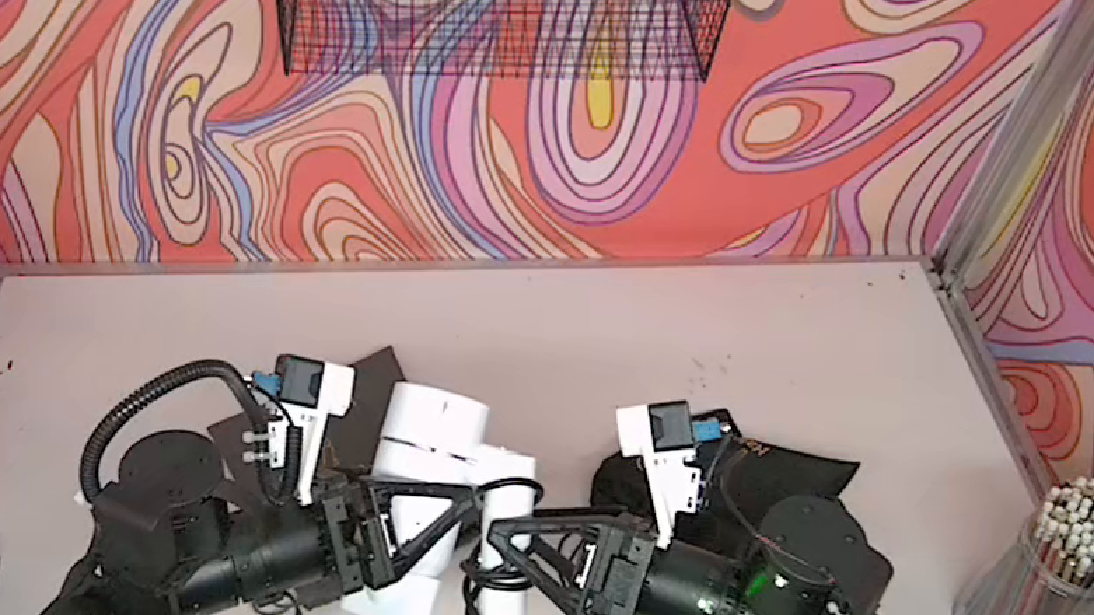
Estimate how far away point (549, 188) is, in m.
1.20
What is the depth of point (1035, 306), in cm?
111.0
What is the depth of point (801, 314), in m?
1.20
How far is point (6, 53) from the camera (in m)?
1.05
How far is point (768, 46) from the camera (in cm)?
103.6
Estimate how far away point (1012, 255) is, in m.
1.16
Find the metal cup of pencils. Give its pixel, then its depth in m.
(1084, 538), 0.784 m
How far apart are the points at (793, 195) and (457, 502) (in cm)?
73.9
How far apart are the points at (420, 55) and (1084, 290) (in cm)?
71.2
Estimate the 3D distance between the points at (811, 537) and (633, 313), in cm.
65.6
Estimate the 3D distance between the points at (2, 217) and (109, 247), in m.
0.12
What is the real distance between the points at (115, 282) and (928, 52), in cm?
93.6
